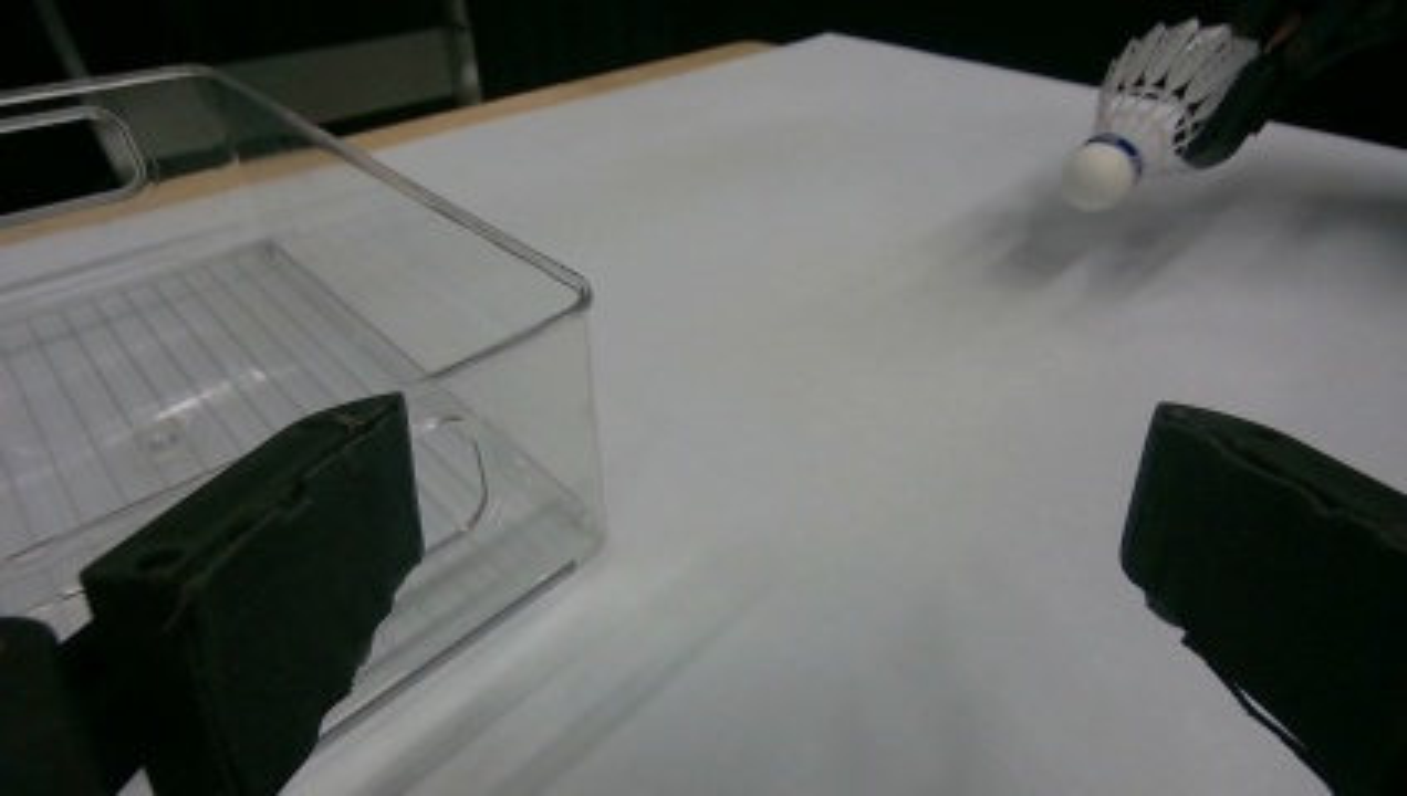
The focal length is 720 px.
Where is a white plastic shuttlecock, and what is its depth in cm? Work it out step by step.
Pixel: (1169, 77)
Opposite edges: (1103, 85), (1190, 139)
Apparent size = √((1190 − 1103)² + (139 − 85)²) = 102 px
Actual size ≈ 4.1 cm
Depth = focal length × actual size / apparent size = 720 × 4.1 / 102 = 28.9 cm
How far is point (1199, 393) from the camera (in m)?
0.259
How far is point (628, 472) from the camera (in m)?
0.220
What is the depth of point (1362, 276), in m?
0.332
